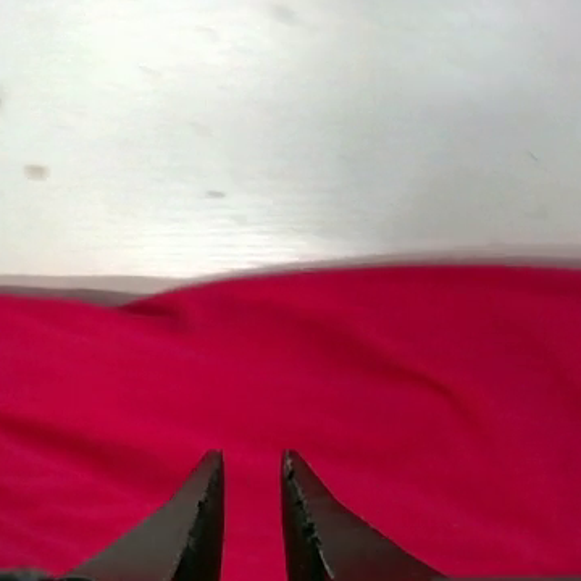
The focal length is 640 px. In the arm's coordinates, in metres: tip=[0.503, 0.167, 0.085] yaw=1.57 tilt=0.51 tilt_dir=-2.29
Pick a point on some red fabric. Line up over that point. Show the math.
Red fabric: at (522, 422)
Going straight down, the gripper lands at: (335, 326)
Gap right in the image ≈ 0.061 m
Gap up in the image ≈ -0.022 m
Image right, in the arm's axes = (cos(yaw), sin(yaw)) = (cos(1.57), sin(1.57)) = (0.001, 1.000)
Image up, in the arm's axes = (-sin(yaw), cos(yaw)) = (-1.000, 0.001)
Move = gap right × image right + gap up × image up = 0.061 × (0.001, 1.000) + (-0.022) × (-1.000, 0.001) = (0.022, 0.061) m
New position = tip + move = (0.503, 0.167) + (0.022, 0.061) = (0.525, 0.228) m
Length of the move = √(0.022² + 0.061²) = 0.065 m
Lined up to begin with (within 0.02 m)? 0.065 ≥ 0.02, so no
